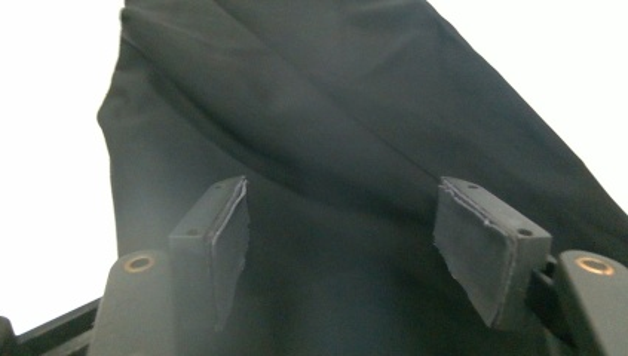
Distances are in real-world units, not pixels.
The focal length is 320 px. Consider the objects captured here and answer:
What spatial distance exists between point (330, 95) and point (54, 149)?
14.7cm

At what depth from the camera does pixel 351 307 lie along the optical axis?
0.380ft

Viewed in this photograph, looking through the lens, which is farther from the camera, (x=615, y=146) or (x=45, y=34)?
(x=45, y=34)

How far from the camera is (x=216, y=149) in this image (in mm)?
158

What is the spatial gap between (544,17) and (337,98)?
138mm

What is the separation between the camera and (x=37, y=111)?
0.180 m

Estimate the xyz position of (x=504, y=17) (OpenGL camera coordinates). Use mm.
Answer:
(113, 96, -191)

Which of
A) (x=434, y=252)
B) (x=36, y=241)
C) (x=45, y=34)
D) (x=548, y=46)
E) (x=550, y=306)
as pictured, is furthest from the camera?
(x=45, y=34)

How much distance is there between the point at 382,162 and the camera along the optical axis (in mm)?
138

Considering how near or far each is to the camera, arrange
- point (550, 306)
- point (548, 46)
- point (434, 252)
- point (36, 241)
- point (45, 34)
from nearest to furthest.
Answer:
point (550, 306)
point (434, 252)
point (36, 241)
point (548, 46)
point (45, 34)

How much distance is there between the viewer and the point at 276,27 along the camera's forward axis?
0.603ft

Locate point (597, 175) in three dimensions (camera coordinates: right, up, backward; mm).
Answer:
(109, 1, -124)

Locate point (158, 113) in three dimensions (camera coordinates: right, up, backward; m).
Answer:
(-0.081, 0.034, -0.167)

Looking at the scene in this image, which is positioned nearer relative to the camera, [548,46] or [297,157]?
[297,157]

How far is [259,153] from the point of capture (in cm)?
15.4

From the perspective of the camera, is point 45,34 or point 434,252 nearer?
point 434,252

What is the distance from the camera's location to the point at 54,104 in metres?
0.183

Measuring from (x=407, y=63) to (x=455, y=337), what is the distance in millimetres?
127

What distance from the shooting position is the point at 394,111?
0.155 m

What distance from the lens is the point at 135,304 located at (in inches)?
2.15

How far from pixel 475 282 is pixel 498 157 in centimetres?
7.3

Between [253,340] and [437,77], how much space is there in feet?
0.478

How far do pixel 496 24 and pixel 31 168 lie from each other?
0.266 meters
